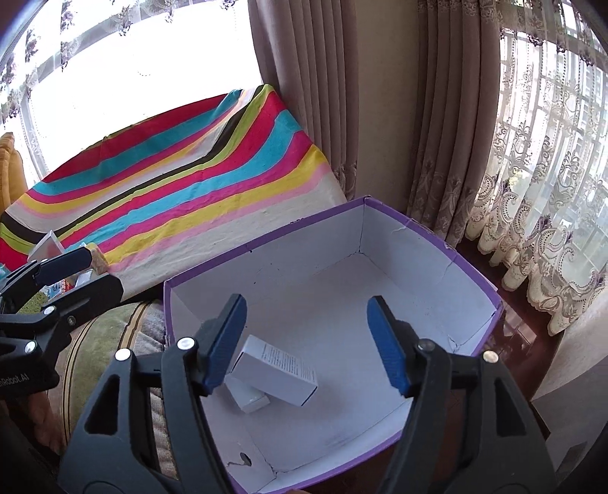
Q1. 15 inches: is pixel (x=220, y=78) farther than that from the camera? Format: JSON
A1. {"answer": true}

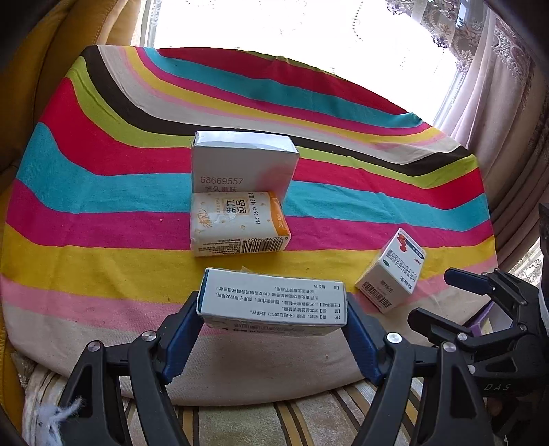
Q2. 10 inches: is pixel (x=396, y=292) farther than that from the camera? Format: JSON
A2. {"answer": false}

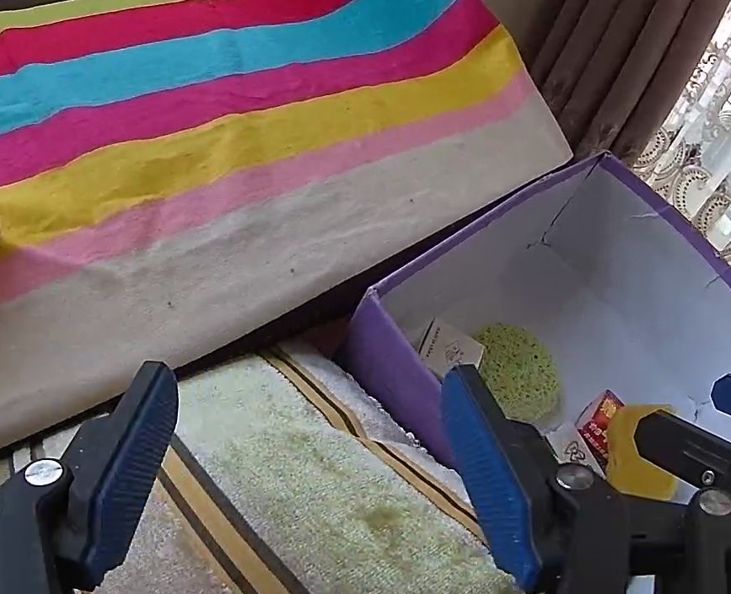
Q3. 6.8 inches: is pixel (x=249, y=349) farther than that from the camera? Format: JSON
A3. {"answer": true}

